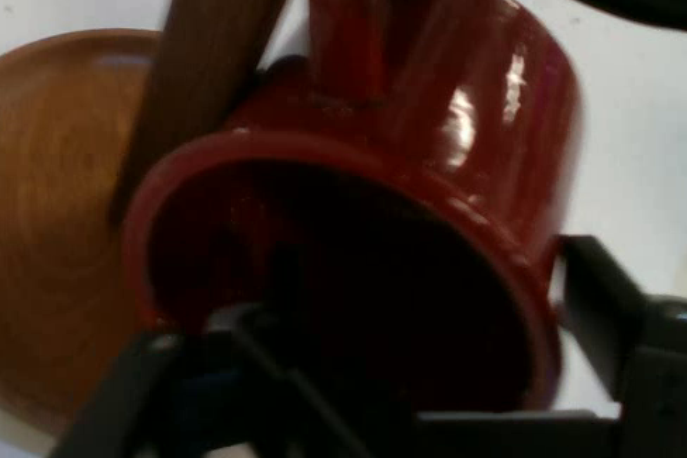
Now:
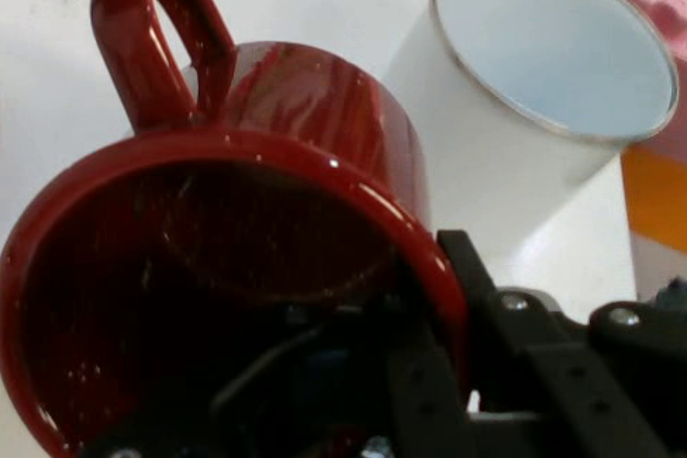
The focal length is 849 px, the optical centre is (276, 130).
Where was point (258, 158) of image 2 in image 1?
moved
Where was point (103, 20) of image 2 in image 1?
moved
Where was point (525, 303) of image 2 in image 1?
on the gripper
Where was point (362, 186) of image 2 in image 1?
moved
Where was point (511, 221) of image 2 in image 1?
out of view
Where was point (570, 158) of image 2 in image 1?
out of view
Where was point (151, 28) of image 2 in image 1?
moved
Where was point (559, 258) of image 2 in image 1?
out of view
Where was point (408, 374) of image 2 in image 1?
on the gripper
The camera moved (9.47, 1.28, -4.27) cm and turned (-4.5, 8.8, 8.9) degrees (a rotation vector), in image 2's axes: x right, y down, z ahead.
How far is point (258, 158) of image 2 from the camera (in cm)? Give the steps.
Match in image 1: it moved, so can't triangulate
Depth ≈ 13.5 cm
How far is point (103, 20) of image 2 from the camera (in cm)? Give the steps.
Match in image 1: it moved, so can't triangulate
Depth ≈ 14.6 cm
